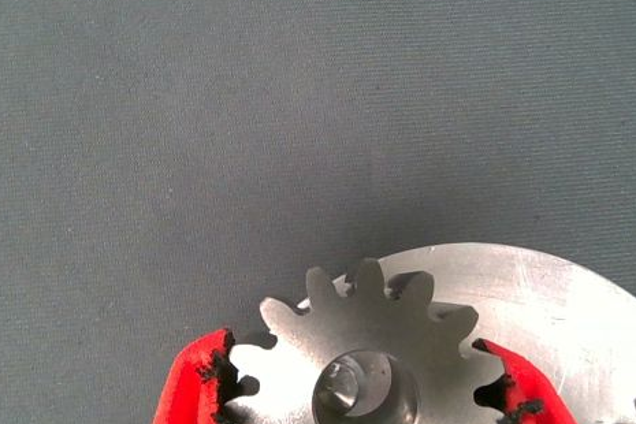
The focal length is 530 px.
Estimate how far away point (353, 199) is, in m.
0.138
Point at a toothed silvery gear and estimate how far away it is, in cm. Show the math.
Pixel: (364, 411)
Edges: (241, 397), (491, 409)
Apparent size = sqrt((491 - 241)**2 + (409 - 397)**2) = 250 px
Real size ~ 3.7 cm
Distance = focal length * real size / apparent size = 530 * 3.7 / 250 = 7.8 cm
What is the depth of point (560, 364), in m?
0.127
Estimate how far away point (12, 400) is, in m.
0.130
